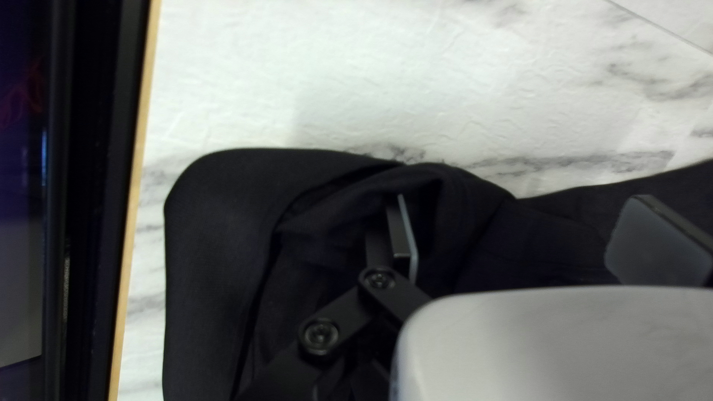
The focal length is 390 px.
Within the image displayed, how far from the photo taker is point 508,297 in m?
0.08

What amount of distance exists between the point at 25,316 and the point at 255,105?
144 mm

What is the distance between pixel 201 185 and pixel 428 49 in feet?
0.37

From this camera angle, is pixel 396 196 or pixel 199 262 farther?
pixel 199 262

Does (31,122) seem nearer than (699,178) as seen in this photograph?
Yes

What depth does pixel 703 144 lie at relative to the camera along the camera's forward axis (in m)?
0.26

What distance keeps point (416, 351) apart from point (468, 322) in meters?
0.01

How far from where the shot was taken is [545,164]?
0.23 m

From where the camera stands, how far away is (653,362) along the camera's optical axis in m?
0.06

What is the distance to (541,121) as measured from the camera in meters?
0.21

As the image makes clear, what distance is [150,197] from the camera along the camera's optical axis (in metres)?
0.17

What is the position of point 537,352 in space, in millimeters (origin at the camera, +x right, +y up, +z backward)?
(32, -25, -65)

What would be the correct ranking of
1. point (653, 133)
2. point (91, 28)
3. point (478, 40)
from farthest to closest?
point (653, 133), point (478, 40), point (91, 28)

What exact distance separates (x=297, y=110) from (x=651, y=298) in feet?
0.44

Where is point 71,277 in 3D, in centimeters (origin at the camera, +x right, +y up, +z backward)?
(-12.9, -3.6, -18.3)

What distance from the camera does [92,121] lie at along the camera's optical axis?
0.15m

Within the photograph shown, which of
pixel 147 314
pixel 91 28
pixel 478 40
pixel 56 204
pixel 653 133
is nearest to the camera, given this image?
pixel 91 28

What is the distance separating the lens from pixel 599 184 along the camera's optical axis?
0.806 ft

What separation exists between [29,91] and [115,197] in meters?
0.05

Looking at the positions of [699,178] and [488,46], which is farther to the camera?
[699,178]

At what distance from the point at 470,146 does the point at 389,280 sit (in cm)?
12.4

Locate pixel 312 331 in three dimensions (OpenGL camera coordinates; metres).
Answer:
(-0.008, -0.031, -0.093)

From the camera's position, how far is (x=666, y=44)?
0.680 feet
